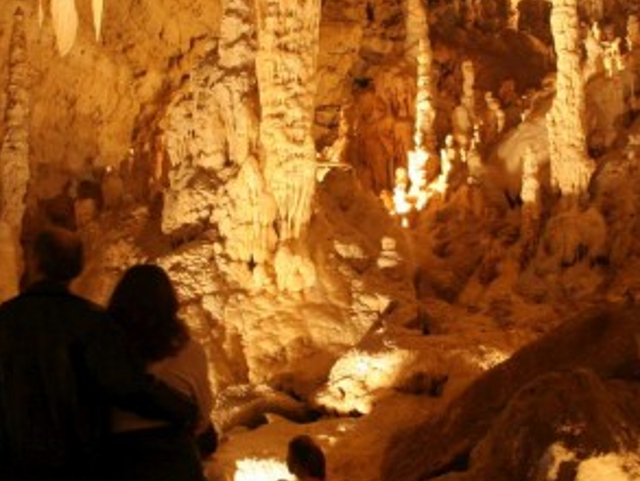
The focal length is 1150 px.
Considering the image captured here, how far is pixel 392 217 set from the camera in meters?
16.1

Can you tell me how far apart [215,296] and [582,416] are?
7.57m

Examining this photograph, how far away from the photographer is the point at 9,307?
3401 mm

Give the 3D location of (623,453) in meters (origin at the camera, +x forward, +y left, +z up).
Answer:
(6.88, -1.83, -1.29)

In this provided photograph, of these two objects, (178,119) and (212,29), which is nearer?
(178,119)

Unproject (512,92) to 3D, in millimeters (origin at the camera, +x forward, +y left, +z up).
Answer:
(20285, -3395, 2597)

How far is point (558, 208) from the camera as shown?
16146 millimetres

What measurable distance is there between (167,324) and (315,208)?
1154 centimetres

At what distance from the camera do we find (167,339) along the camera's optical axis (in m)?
3.55

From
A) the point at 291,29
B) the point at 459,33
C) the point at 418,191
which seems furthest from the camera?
the point at 459,33

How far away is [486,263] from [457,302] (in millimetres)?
827

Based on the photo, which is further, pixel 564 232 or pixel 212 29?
pixel 212 29

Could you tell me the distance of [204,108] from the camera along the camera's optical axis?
14953 millimetres

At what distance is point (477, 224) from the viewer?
17097mm

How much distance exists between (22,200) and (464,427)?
9.88m

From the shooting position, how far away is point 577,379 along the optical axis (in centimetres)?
730

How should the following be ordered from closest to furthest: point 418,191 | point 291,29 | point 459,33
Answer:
point 291,29
point 418,191
point 459,33

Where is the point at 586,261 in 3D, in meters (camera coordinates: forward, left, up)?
(15.30, -3.56, -0.28)

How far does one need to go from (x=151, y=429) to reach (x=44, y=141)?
16274mm

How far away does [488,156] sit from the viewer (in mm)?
18359

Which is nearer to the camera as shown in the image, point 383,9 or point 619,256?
point 619,256

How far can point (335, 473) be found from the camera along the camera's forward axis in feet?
35.6

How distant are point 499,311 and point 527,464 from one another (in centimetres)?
819
